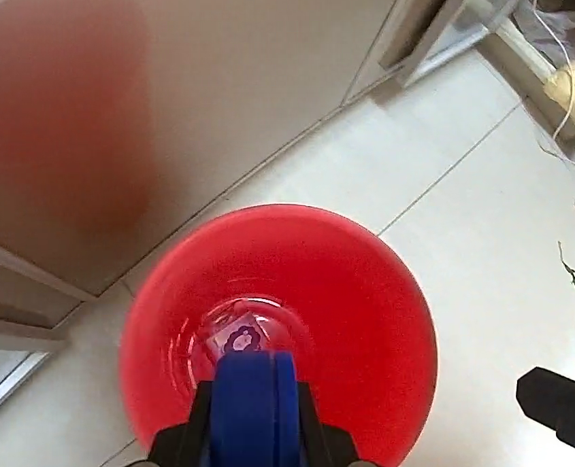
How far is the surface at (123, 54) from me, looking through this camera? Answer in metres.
0.166 metres
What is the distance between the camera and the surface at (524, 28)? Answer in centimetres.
57.1 centimetres
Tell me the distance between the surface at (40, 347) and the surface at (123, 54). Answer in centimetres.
30.4 centimetres
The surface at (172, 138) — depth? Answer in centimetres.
27.3 centimetres
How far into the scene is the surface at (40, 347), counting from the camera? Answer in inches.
13.3 inches
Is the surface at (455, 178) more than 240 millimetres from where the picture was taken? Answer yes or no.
yes
